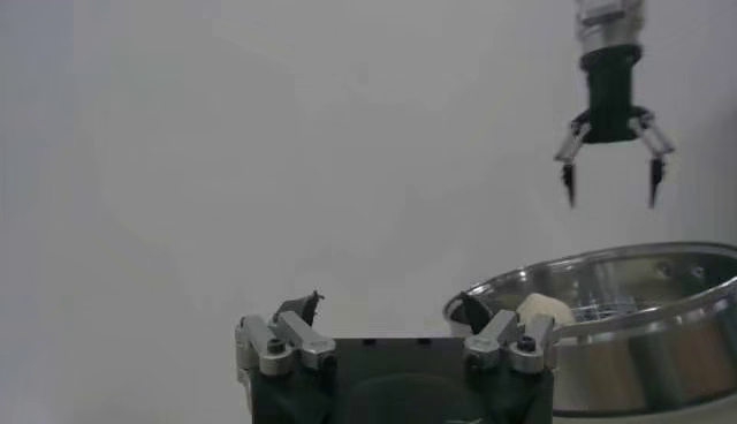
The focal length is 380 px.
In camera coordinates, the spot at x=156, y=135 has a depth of 0.643 m.
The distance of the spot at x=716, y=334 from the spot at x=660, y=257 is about 0.200 m.
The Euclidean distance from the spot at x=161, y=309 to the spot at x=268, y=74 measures 0.450 m.
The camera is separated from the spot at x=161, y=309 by 0.650 m.
